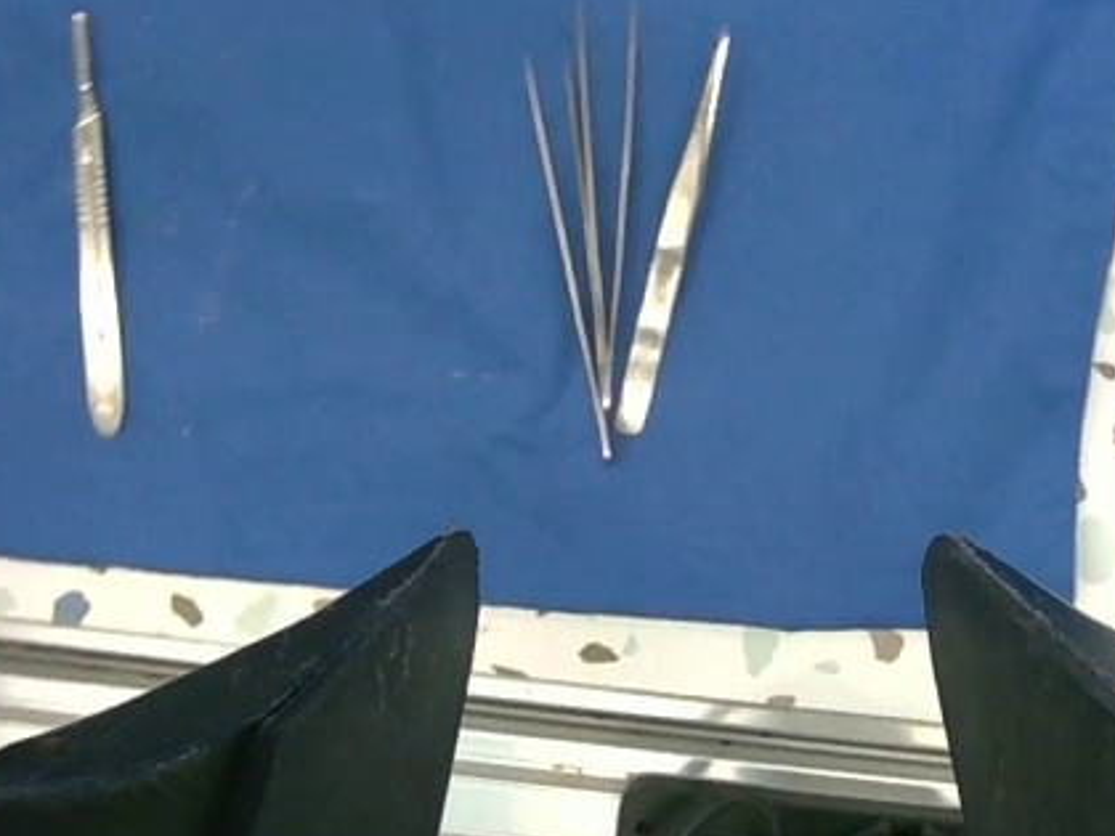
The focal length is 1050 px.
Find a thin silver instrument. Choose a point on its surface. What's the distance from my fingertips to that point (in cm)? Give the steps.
Where the fingertips would meet: at (699, 561), depth ≈ 14.9 cm
Thin silver instrument: at (99, 306), depth ≈ 34.8 cm
Forward = object depth - fingertip depth = 34.8 - 14.9 = 19.9 cm
Right of the fingertips ≈ -20.3 cm
Down from the fingertips ≈ -6.1 cm
Distance = √(forward² + right² + down²) = √(19.9² + (-20.3)² + (-6.1)²) = 29.1 cm
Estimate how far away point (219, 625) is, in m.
0.37
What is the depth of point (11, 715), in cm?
37.8
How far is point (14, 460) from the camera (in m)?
0.36
